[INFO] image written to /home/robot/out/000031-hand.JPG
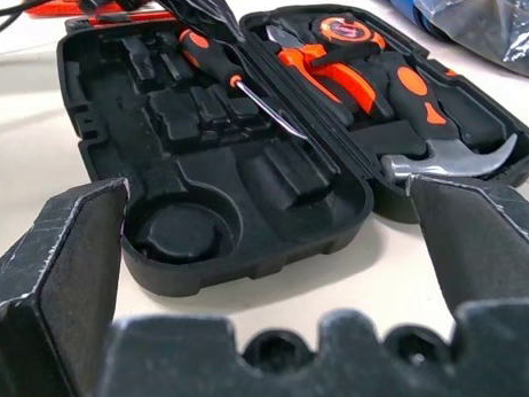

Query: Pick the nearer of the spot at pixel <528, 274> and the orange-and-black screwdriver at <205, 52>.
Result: spot at pixel <528, 274>
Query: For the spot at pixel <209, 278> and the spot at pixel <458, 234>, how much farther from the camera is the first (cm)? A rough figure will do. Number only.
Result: 13
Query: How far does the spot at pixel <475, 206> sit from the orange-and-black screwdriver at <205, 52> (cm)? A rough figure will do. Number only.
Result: 30
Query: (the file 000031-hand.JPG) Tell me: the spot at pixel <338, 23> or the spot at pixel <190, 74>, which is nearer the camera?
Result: spot at pixel <190, 74>
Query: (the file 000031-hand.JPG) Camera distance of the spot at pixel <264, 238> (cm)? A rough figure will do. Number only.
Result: 24
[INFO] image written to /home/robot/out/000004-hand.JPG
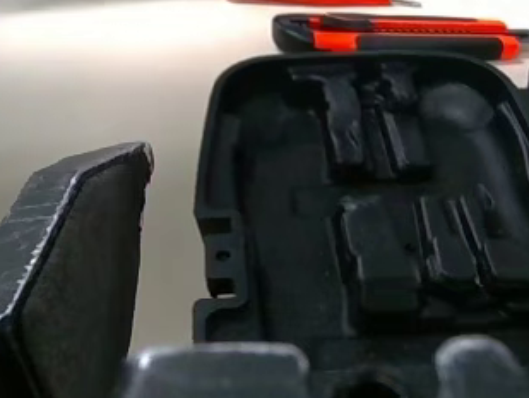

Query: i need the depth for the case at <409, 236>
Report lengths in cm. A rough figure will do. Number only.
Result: 26
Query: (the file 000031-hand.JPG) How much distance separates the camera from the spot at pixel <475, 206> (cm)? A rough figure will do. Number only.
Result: 8
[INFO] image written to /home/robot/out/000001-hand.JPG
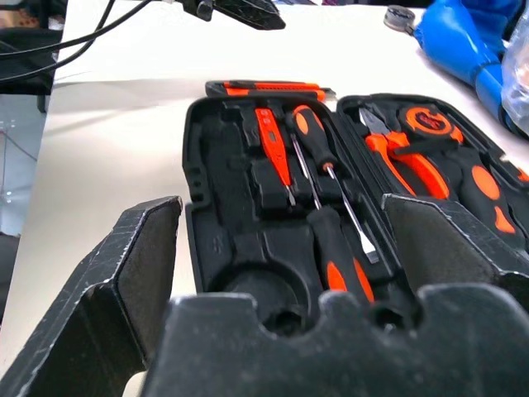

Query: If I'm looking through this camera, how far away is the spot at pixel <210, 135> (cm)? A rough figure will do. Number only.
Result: 30
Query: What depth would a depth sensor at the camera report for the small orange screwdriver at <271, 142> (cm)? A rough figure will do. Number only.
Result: 29
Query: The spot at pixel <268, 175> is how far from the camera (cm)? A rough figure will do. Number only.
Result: 26
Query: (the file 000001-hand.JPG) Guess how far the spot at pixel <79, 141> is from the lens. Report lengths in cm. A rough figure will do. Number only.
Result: 29
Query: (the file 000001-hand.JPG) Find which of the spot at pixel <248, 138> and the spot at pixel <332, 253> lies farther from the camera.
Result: spot at pixel <248, 138>
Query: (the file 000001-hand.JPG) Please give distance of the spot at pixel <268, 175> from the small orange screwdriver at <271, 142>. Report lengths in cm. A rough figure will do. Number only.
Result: 4
